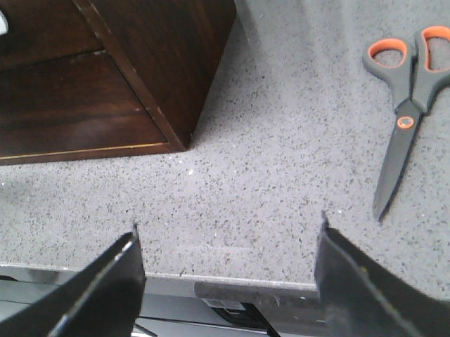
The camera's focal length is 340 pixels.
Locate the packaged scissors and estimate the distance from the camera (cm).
I don't see any packaged scissors in this image.

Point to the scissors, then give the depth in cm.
(404,119), 25.5 centimetres

